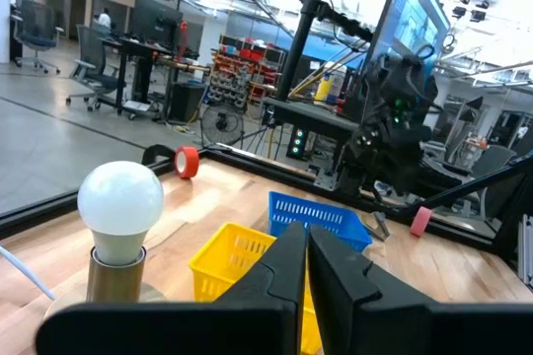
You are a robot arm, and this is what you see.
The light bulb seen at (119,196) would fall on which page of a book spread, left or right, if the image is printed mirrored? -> right
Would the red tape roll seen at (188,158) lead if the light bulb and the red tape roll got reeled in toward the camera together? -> no
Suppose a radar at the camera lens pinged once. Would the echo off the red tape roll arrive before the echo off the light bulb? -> no
